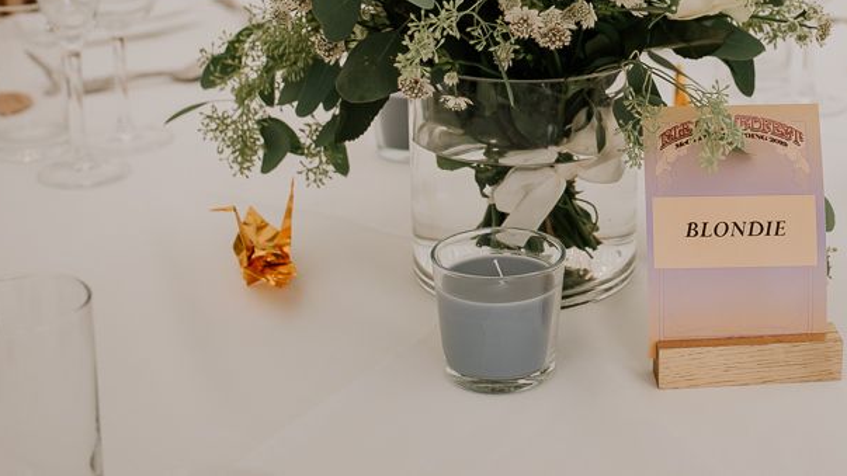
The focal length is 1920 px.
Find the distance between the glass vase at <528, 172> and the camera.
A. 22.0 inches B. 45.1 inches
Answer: B.
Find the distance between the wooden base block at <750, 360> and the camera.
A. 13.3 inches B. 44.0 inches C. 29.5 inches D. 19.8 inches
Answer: B.
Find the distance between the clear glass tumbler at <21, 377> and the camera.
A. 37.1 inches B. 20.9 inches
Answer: A.
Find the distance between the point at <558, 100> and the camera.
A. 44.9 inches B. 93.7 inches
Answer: A.
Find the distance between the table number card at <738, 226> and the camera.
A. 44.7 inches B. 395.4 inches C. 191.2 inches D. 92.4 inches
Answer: A.
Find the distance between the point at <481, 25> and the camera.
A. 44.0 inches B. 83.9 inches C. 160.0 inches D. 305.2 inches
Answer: A.
